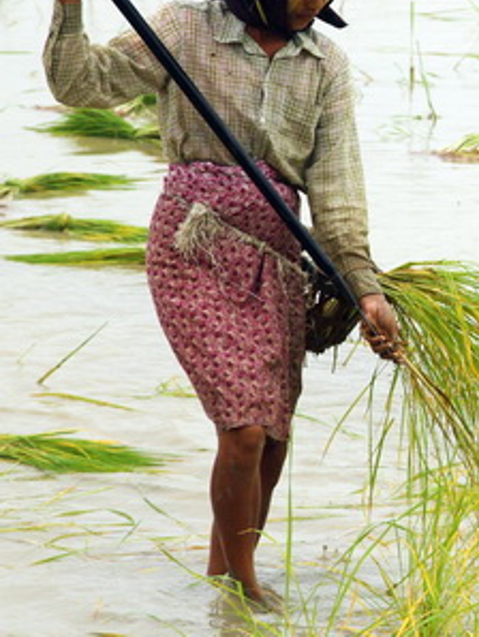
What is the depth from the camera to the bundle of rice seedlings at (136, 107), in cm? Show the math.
Edges: (115, 109), (156, 104)
Real size across the line of sight: about 15.3 cm
Size in pixels = sqrt((156 - 115)^2 + (109 - 104)^2) = 41 px
Focal length: about 4100 px
Distance from the camera = focal length * real size / size in pixels = 4100 * 15.3 / 41 = 1530.0 cm
